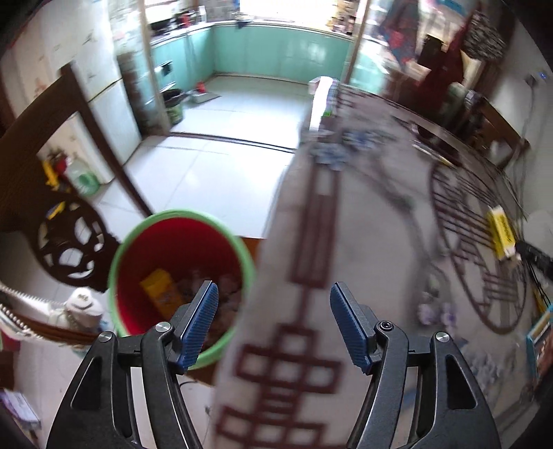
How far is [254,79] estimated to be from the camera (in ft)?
6.878

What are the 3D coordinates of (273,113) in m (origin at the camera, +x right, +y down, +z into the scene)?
(0.004, -1.000, 1.671)

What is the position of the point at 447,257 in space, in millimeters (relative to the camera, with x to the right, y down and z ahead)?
(265, 46, 241)

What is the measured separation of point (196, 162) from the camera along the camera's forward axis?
51.51 inches

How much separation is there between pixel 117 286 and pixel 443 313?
49.3 cm

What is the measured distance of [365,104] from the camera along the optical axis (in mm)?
449

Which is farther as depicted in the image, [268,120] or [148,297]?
[268,120]

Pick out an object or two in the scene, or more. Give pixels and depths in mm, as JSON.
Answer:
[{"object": "bench", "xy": [363, 242], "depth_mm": 243}]

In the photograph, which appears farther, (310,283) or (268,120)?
(268,120)

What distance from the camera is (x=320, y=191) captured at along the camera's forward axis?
0.277 m

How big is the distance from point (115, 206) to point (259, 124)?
1236 millimetres

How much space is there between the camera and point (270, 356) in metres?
0.173

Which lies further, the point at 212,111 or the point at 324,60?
the point at 324,60

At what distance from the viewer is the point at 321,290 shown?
8.27 inches

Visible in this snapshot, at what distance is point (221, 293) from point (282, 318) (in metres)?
0.307

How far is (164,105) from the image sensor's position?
126.6cm

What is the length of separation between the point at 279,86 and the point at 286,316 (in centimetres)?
246.6

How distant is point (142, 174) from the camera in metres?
1.234
